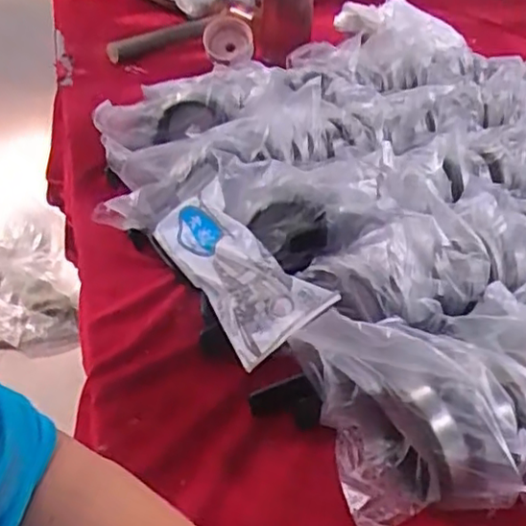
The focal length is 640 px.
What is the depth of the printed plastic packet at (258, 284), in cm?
47.7
